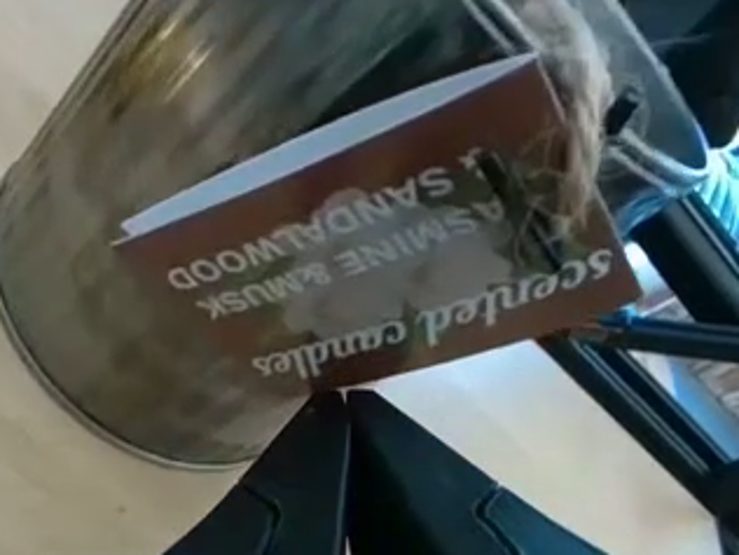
Now determine: the spot at pixel column 244, row 432 or the paper tag located at column 391, row 247, which is farther from the camera? Format: JSON
Answer:
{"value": "spot at pixel column 244, row 432"}
How far is the paper tag located at column 391, row 247 located from the spot at pixel column 347, row 382, in cm? Roughly is fine. Format: JSON
Answer:
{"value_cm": 2}
Of the spot at pixel column 347, row 382 and the spot at pixel column 508, row 535, which lies nearer to the camera? Format: JSON
Answer:
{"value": "spot at pixel column 508, row 535"}
Say which is more distant from the camera: the spot at pixel column 356, row 514 or the spot at pixel column 209, row 474. Format: JSON
Answer:
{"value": "spot at pixel column 209, row 474"}
How far do you reckon the spot at pixel column 309, row 443 is from the spot at pixel column 356, row 514, in cm? Roughly is fine. Format: JSON
Answer:
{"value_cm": 1}
What distance is the spot at pixel column 309, row 443 from the camera at, in cm? Roughly is fine. Format: JSON
Answer:
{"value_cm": 9}
